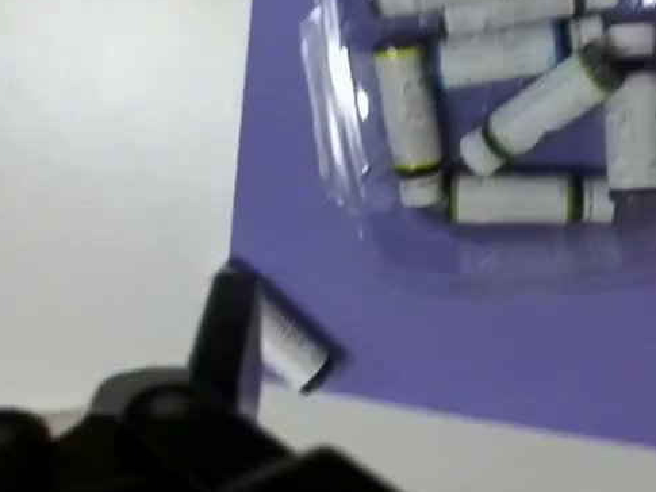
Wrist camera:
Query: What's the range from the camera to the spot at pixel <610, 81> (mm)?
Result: 413 mm
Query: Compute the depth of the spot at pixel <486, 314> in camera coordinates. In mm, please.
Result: 505 mm
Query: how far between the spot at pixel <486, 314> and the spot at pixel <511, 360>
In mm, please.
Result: 28 mm
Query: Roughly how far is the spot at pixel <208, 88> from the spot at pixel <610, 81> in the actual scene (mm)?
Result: 192 mm
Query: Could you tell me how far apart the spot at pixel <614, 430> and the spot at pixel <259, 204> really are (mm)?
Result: 218 mm
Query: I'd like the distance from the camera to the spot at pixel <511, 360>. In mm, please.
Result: 511 mm
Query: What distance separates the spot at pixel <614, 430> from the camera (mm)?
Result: 517 mm
